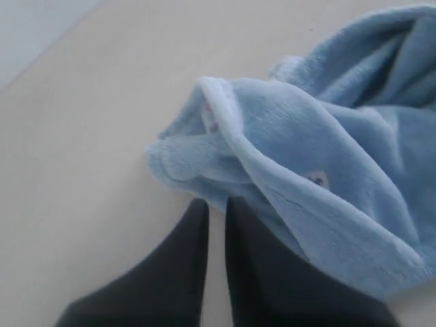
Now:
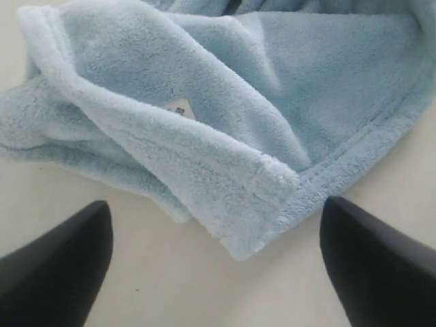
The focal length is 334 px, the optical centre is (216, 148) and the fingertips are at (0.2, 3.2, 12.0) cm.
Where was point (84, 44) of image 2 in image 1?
[252, 118]
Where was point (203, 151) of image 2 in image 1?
[345, 224]
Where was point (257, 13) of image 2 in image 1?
[395, 107]
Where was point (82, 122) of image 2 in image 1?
[233, 172]
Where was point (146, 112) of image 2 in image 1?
[304, 185]
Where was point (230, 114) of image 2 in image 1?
[360, 190]
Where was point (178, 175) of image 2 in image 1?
[314, 236]
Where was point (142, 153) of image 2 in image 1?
[286, 211]
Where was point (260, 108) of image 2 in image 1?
[387, 190]
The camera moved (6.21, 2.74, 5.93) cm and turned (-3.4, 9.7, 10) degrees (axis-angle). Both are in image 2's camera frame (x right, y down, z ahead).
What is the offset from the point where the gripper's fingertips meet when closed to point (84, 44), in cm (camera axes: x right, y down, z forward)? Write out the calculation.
Same point in image 1: (252, 118)
Lens distortion: small
Corrected for the turn = (252, 118) rotated by (3.4, -9.7, -10) degrees = (188, 97)
Parallax in x = 188 - 84 = 104 px
Pixels from centre = 188 - 216 = -28 px
Depth = (focal length * move right - pixels from centre * move ahead) / parallax = (334 * 6.21 - (-28) * 5.93) / 104 = (2074.14 - (-166.04)) / 104 = 2240.18 / 104 = 21.5 cm
Right of the camera = (x - centre x) * depth / focal length = (84 - 216) * 21.5 / 334 = -8.5 cm
Down from the camera = (y - centre y) * depth / focal length = (44 - 148) * 21.5 / 334 = -6.7 cm
Offset = (right, down, depth) - fingertips = (-8.5, -6.7, 21.5) - (0.2, 3.2, 12.0) = (-8.7, -9.9, 9.5) cm
Between the fingers? no
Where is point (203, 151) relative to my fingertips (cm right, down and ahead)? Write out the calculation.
Same point in image 1: (345, 224)
Lens distortion: small
Corrected for the turn = (345, 224) rotated by (3.4, -9.7, -10) degrees = (291, 183)
Parallax in x = 291 - 203 = 88 px
Pixels from centre = 291 - 216 = 75 px
Depth = (focal length * move right - pixels from centre * move ahead) / parallax = (334 * 6.21 - 75 * 5.93) / 88 = (2074.14 - 444.75) / 88 = 1629.39 / 88 = 18.5 cm
Right of the camera = (x - centre x) * depth / focal length = (203 - 216) * 18.5 / 334 = -0.7 cm
Down from the camera = (y - centre y) * depth / focal length = (151 - 148) * 18.5 / 334 = 0.2 cm
Offset = (right, down, depth) - fingertips = (-0.7, 0.2, 18.5) - (0.2, 3.2, 12.0) = (-0.9, -3.0, 6.5) cm
Between the fingers? no
